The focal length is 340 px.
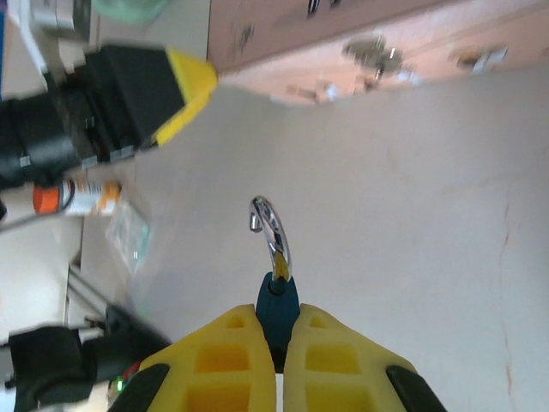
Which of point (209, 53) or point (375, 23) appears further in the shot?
point (209, 53)

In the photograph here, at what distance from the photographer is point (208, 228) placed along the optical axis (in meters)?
0.38

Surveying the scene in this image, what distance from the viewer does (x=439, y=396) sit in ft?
0.69

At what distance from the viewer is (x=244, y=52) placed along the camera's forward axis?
21.6cm

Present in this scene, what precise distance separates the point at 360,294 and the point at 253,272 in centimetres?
11.3

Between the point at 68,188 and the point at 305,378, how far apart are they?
50.8cm

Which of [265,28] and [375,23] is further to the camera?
[265,28]

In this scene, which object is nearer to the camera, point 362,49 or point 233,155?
point 362,49

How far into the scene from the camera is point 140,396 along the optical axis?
0.06m

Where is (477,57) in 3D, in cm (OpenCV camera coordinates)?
(10.7, -7.8, 17.5)

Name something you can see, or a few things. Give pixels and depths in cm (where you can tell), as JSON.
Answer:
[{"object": "padlock", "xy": [276, 299], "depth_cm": 8.8}, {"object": "silvery shackle", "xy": [270, 230]}]

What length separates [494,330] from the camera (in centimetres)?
19.0

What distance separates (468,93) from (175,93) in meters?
0.18

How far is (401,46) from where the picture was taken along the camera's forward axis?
0.553ft

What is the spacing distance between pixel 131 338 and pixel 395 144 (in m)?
0.42

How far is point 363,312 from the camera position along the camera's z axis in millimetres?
245

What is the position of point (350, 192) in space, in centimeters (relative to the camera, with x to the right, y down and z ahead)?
(5.9, -1.0, 25.6)

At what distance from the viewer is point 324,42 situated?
17.3 centimetres
